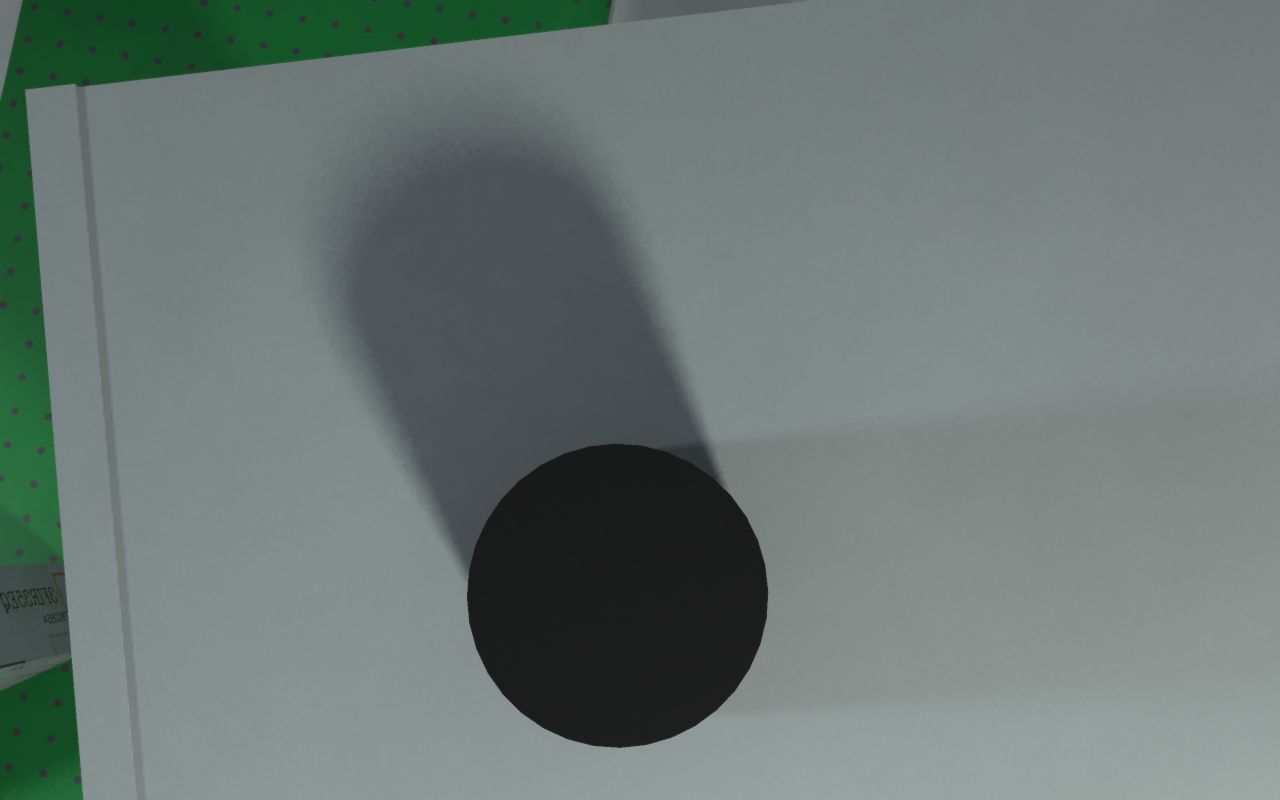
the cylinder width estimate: 1.8 inches
